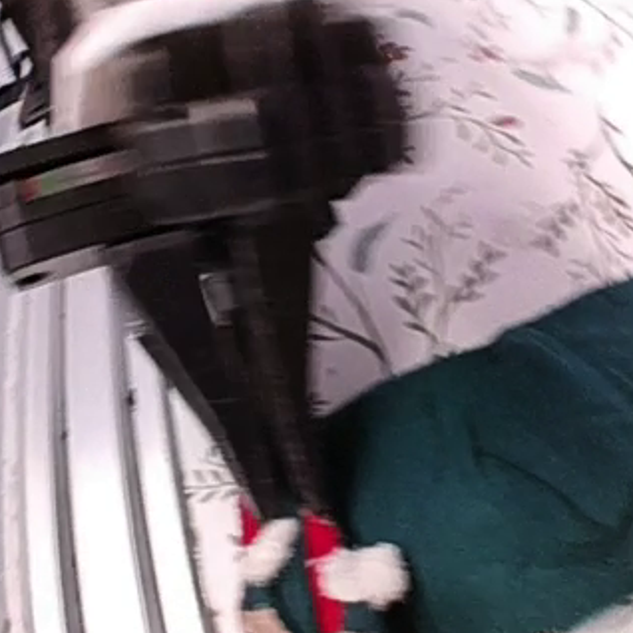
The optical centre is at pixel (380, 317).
Taking the camera as the origin, where is the white pom-pom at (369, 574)? Express it as x, y, z in inches along x right, y down, z forward.
(-0.1, 2.3, 5.8)
